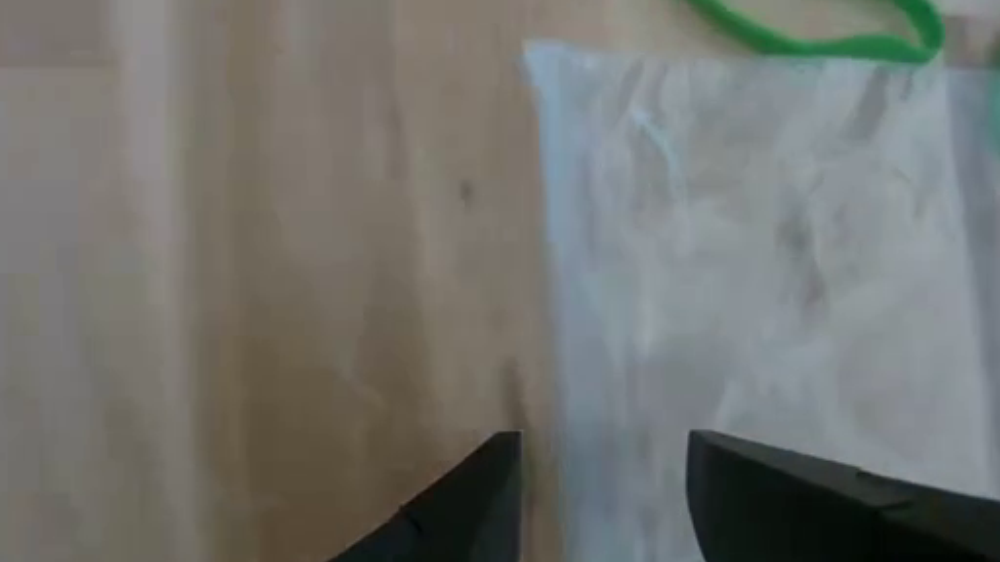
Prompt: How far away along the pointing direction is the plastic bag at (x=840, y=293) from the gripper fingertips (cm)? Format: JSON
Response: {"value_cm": 4.1}

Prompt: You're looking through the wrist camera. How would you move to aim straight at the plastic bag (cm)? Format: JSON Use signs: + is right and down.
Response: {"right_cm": 5.6, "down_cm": -1.8}

